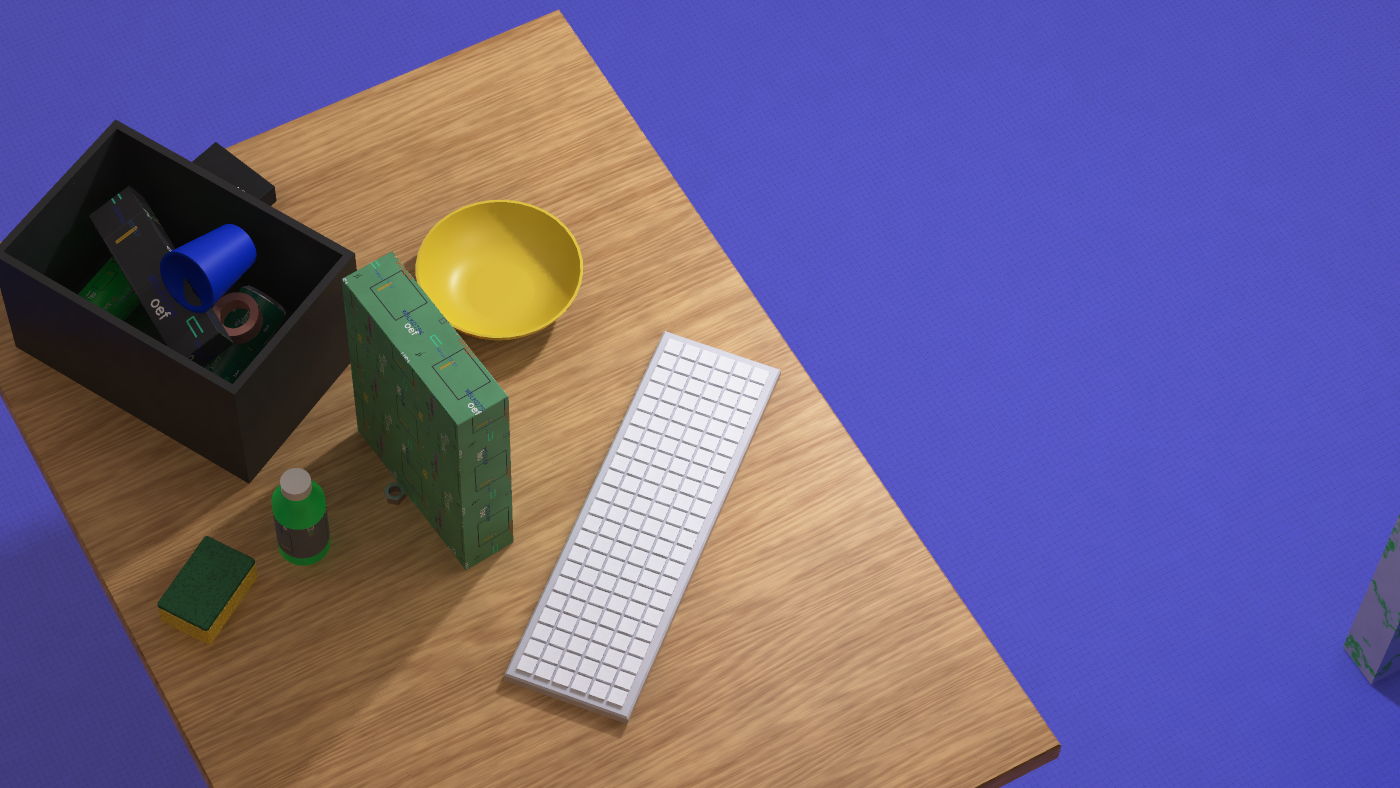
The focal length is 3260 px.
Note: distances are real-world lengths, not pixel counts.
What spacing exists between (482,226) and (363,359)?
32.0 cm

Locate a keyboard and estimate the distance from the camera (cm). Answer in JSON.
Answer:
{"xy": [643, 528], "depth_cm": 326.7}

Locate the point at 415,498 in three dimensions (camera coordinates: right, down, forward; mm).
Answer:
(-286, 105, 3279)

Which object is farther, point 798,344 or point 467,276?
point 798,344

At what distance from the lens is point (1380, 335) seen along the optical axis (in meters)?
4.540

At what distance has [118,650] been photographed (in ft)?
13.829

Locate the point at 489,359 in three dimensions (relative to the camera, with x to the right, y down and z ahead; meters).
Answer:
(-0.219, -0.036, 3.389)

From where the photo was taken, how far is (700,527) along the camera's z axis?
327.0 centimetres

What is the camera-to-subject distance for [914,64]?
4.768 m

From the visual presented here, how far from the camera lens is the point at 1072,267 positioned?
15.041 feet

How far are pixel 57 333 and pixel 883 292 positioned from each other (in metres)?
1.555

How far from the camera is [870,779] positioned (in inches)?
123.87

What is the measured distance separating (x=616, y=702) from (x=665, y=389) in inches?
14.38

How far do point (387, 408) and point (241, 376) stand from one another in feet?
0.478

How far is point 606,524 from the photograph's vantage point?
326.8 centimetres

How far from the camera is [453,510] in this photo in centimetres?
318.0

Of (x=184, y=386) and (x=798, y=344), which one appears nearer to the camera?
(x=184, y=386)

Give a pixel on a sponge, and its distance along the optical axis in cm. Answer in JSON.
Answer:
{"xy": [207, 590], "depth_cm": 319.3}

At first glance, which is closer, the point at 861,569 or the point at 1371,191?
the point at 861,569
